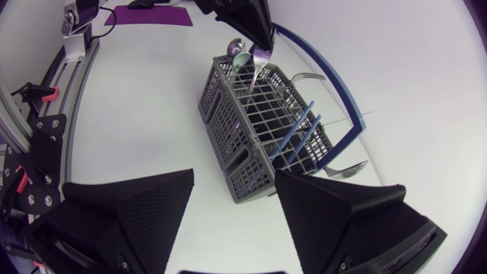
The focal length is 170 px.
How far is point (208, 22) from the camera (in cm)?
64.7
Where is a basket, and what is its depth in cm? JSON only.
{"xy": [249, 120], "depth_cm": 20.8}
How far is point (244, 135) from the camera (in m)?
0.212
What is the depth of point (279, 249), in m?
0.238
